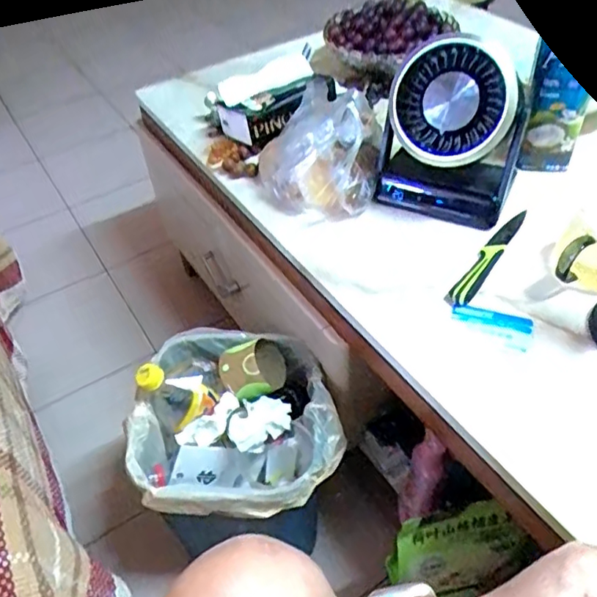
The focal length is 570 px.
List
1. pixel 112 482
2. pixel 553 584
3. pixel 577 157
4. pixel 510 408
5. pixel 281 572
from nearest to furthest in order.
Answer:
1. pixel 553 584
2. pixel 281 572
3. pixel 510 408
4. pixel 577 157
5. pixel 112 482

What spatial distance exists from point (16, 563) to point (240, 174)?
551mm

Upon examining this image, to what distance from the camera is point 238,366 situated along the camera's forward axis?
2.470 feet

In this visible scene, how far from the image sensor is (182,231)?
51.87 inches

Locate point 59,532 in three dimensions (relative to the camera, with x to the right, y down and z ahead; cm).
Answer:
(-26.3, 25.8, 63.1)

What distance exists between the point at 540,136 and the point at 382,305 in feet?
1.09

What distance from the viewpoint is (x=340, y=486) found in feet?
3.26

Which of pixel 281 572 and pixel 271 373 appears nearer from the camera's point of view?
pixel 281 572

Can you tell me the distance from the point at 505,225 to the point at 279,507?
1.438 ft

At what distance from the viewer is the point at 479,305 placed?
631 millimetres

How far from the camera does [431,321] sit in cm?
62.8

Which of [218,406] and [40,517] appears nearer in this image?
[40,517]

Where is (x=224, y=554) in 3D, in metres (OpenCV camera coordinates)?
(-0.054, 0.185, 0.415)

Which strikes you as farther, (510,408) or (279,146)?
(279,146)

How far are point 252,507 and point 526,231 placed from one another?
1.522 ft

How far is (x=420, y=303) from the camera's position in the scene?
25.30 inches

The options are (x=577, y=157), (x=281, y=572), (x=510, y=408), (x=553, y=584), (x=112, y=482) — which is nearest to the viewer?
(x=553, y=584)

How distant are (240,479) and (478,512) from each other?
28.7 cm

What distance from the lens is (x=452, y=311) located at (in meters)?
0.63

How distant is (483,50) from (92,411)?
0.94 meters

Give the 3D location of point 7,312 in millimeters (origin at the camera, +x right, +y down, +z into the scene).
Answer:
(-630, 29, 1243)

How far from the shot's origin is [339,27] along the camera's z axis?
1002mm

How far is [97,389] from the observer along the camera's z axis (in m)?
1.14
